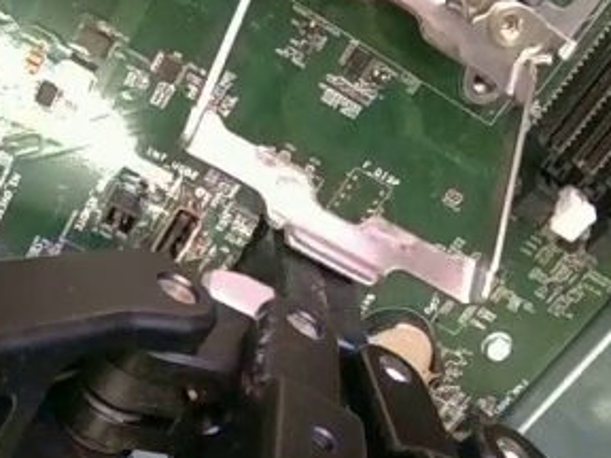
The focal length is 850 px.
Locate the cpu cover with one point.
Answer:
[338,223]

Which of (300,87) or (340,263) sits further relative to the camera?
(300,87)

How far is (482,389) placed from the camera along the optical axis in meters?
0.23

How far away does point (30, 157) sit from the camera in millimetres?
190

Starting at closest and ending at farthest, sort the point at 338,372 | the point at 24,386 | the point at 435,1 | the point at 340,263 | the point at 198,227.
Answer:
the point at 24,386 → the point at 338,372 → the point at 340,263 → the point at 435,1 → the point at 198,227

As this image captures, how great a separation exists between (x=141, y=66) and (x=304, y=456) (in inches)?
4.67

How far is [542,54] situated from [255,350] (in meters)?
0.10

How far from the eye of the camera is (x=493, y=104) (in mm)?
194

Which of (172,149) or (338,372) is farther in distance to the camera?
(172,149)

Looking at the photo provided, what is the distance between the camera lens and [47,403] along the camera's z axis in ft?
0.34

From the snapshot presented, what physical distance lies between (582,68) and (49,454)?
14.3cm

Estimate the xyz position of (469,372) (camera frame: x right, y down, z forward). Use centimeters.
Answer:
(4.3, 3.8, 22.4)

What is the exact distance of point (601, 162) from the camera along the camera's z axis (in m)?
0.20

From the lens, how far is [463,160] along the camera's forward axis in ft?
0.65

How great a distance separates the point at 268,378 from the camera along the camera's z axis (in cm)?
10.6

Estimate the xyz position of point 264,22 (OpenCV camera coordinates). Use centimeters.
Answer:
(-0.9, -4.3, 18.2)

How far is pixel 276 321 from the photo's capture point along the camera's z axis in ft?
0.40
